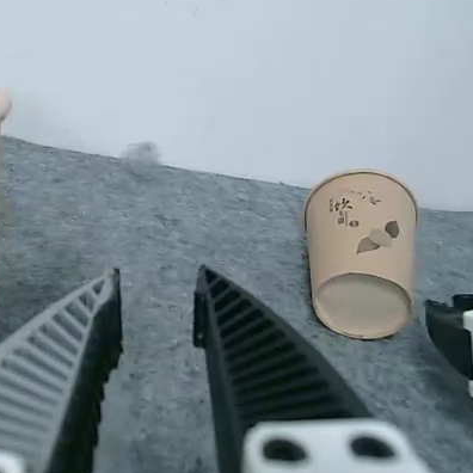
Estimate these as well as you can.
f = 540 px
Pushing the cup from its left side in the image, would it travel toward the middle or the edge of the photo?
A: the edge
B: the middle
A

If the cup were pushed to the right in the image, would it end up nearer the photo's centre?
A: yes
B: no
B

